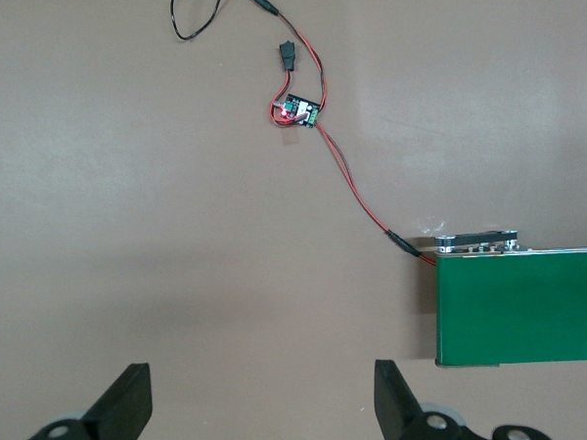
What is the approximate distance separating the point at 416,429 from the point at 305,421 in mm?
556

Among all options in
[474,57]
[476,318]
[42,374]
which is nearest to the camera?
[476,318]

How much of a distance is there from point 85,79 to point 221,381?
500 mm

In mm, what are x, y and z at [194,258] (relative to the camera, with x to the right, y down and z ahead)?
(-151, 59, 572)

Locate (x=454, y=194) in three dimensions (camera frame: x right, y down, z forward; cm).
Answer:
(23.5, -3.8, 55.7)

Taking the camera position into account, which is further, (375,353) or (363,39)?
(375,353)

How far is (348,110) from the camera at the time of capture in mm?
549

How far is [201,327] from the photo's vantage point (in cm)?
58.1

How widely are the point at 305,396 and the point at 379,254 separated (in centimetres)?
25.1

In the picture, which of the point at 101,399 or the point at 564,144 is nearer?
the point at 101,399

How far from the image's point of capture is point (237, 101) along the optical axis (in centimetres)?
55.0

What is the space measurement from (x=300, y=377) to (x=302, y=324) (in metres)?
0.09

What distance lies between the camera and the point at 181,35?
0.54 metres

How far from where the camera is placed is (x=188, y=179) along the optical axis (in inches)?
22.09

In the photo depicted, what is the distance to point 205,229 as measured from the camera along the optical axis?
22.33 inches

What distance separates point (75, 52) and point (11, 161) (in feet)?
0.63

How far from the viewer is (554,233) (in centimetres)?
55.9

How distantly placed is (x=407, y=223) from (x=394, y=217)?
21 millimetres

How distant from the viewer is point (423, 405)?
0.58 metres

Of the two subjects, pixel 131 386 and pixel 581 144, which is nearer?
pixel 131 386

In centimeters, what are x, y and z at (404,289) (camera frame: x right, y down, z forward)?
(16.7, 10.6, 57.1)

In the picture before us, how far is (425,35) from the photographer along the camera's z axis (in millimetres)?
538

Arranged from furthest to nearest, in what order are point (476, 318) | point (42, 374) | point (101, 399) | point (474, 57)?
point (42, 374)
point (474, 57)
point (476, 318)
point (101, 399)
